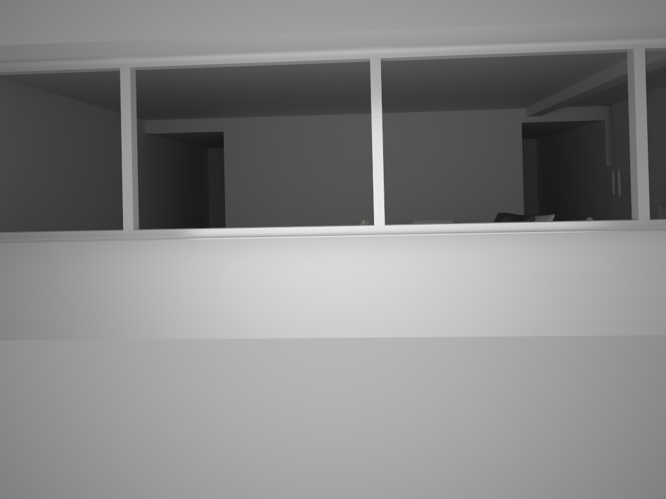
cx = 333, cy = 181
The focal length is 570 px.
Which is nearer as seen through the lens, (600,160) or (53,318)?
(53,318)

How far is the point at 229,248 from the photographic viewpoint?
15.5 ft

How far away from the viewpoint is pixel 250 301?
185 inches

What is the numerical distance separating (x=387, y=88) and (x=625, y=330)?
4096 mm

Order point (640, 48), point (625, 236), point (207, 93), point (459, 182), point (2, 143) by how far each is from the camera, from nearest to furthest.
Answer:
point (640, 48) → point (625, 236) → point (2, 143) → point (207, 93) → point (459, 182)

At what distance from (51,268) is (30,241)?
20.2 inches

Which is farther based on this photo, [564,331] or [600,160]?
[600,160]

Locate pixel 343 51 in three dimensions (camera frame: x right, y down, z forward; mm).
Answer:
(77, -987, 4350)

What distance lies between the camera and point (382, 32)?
4.67 m

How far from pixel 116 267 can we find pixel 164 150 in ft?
21.9

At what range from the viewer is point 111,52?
4800mm

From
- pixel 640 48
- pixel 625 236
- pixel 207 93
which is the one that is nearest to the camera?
pixel 640 48

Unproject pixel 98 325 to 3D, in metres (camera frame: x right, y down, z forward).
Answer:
(-1.96, 1.21, 4.78)

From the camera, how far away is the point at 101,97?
25.2 ft

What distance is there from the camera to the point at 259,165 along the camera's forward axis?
33.3 ft

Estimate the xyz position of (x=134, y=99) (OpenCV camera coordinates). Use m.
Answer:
(-1.57, -0.65, 4.53)

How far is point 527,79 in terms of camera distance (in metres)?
7.07

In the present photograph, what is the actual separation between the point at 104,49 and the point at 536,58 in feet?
13.6

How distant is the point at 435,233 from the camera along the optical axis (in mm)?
4213

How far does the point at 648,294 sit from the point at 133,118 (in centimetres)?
429

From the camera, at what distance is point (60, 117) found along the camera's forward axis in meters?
7.38

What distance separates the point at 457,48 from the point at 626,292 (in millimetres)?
2349

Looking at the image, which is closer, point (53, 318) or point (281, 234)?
point (281, 234)
